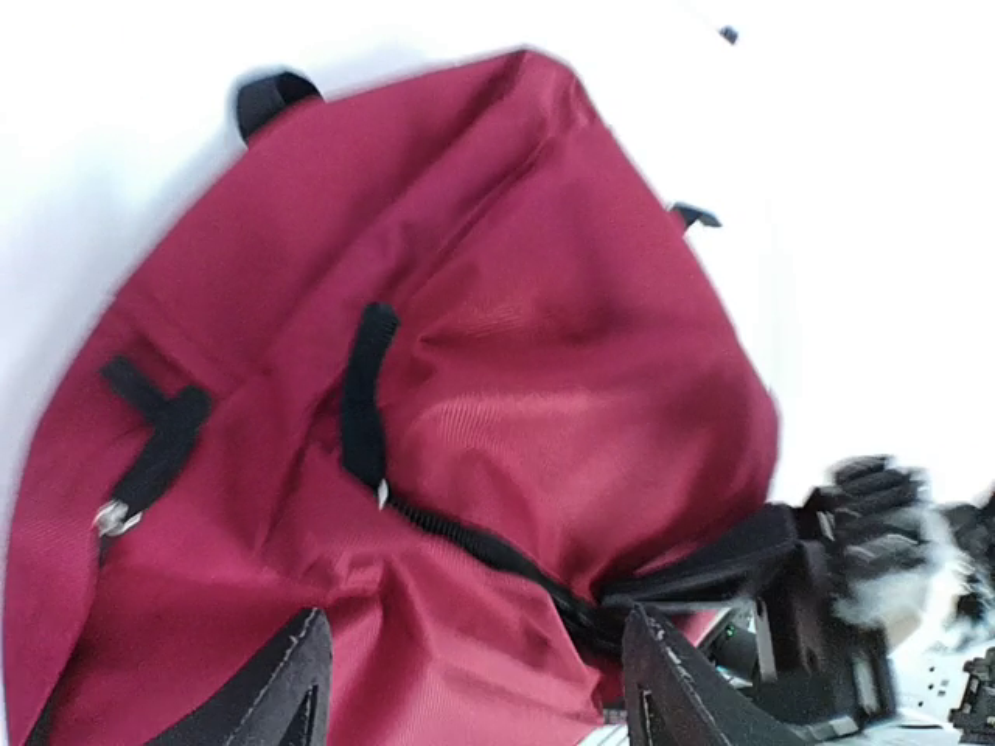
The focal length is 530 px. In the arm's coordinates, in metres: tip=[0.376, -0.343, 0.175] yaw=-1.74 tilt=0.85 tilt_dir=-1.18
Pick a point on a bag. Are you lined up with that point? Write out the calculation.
Bag: at (305, 442)
Where the gripper would land if it went straight down: (314, 531)
Offset right in the image ≈ 0.009 m
Offset up in the image ≈ 0.023 m
Image right, in the arm's axes = (cos(yaw), sin(yaw)) = (cos(-1.74), sin(-1.74)) = (-0.168, -0.986)
Image up, in the arm's axes = (-sin(yaw), cos(yaw)) = (0.986, -0.168)
Move = offset right × image right + offset up × image up = 0.009 × (-0.168, -0.986) + 0.023 × (0.986, -0.168) = (0.021, -0.013) m
Target = tip + move = (0.376, -0.343) + (0.021, -0.013) = (0.397, -0.356) m
Distance to move = √(0.021² + (-0.013)²) = 0.025 m
Lined up (within 0.02 m)? 0.025 ≥ 0.02, so no
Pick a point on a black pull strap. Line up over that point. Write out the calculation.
Black pull strap: at (268, 97)
Where the gripper would land if it went straight down: (314, 531)
Offset right in the image ≈ 0.012 m (as if seen from straight overhead; perspective puts the point's pixel left of the landing spot)
Offset up in the image ≈ 0.172 m
Image right, in the arm's axes = (cos(yaw), sin(yaw)) = (cos(-1.74), sin(-1.74)) = (-0.168, -0.986)
Image up, in the arm's axes = (-sin(yaw), cos(yaw)) = (0.986, -0.168)
Move = offset right × image right + offset up × image up = 0.012 × (-0.168, -0.986) + 0.172 × (0.986, -0.168) = (0.168, -0.041) m
Target = tip + move = (0.376, -0.343) + (0.168, -0.041) = (0.544, -0.384) m
Distance to move = √(0.168² + (-0.041)²) = 0.173 m
Lined up before the move (within 0.02 m)? 0.173 ≥ 0.02, so no
